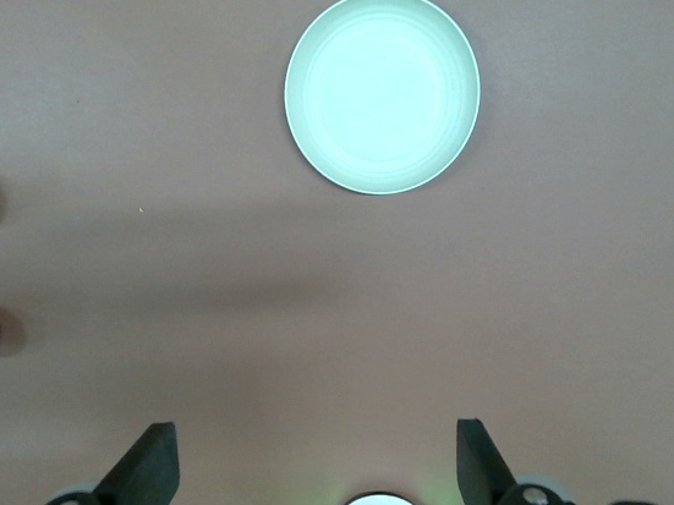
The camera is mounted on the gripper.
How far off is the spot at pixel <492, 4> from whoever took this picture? I'd say 53.3 cm.
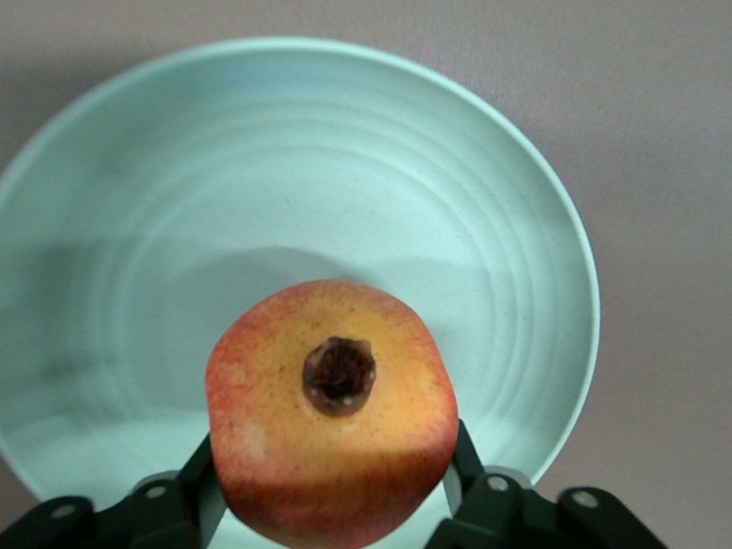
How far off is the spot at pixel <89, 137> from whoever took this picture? I'd say 13.9 cm.
